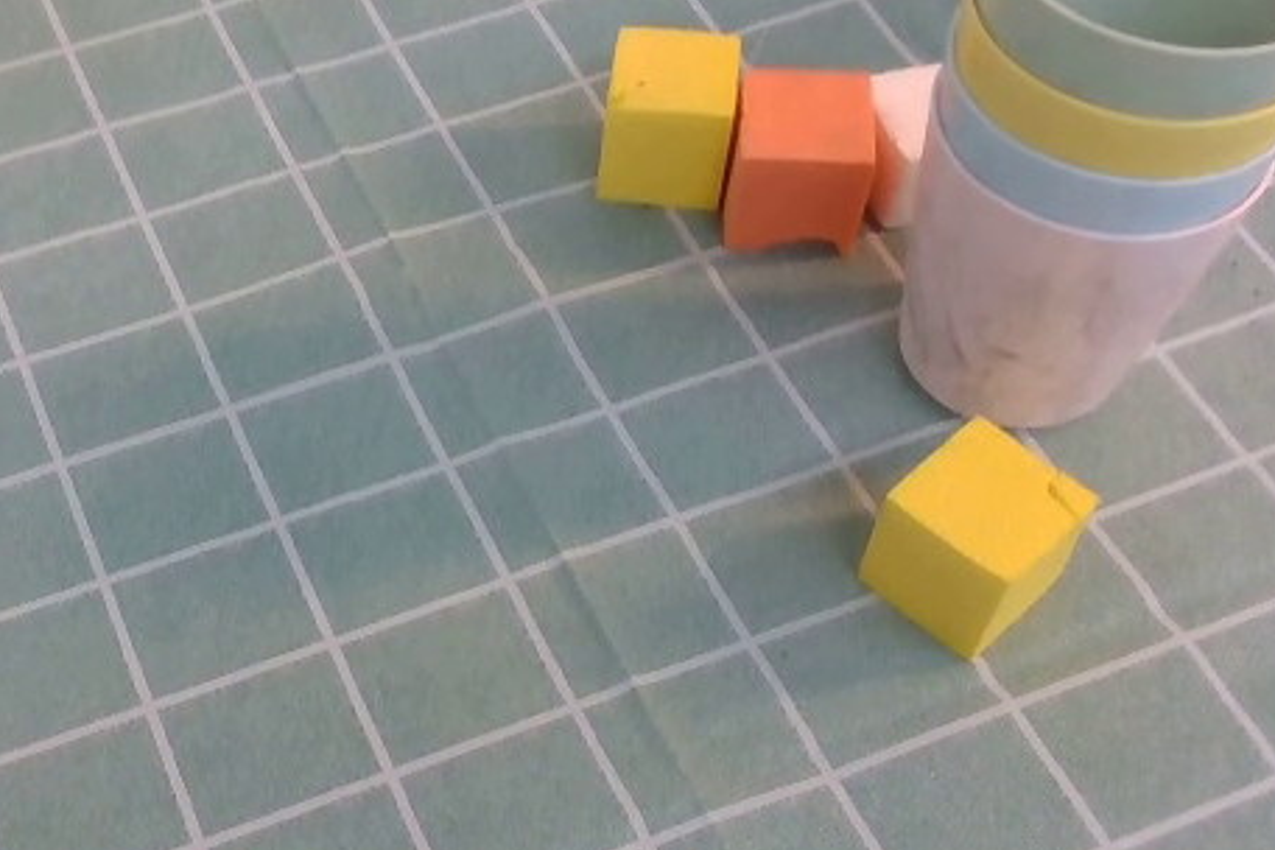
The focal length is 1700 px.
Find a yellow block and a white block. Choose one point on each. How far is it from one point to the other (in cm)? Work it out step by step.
Yellow block: pixel (974, 535), depth ≈ 39.6 cm
White block: pixel (901, 90), depth ≈ 47.8 cm
Difference across the image ≈ 12.8 cm
Depth difference = 47.8 − 39.6 = 8.2 cm
Straight-line distance = √(difference across the image² + depth difference²) = √(12.8² + 8.2²) = 15.2 cm
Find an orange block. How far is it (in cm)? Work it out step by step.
Location: (806, 143)
Edge pixels: (798, 240), (802, 70)
Size in the image = √((802 − 798)² + (240 − 70)²) = 170 px
Real size ≈ 4.7 cm
Depth = focal length × real size / size in the image = 1700 × 4.7 / 170 = 47.0 cm
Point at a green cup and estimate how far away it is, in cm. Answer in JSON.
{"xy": [1150, 12], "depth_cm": 39.4}
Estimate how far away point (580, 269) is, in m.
0.498
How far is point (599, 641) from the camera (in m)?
0.427
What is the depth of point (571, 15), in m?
0.564
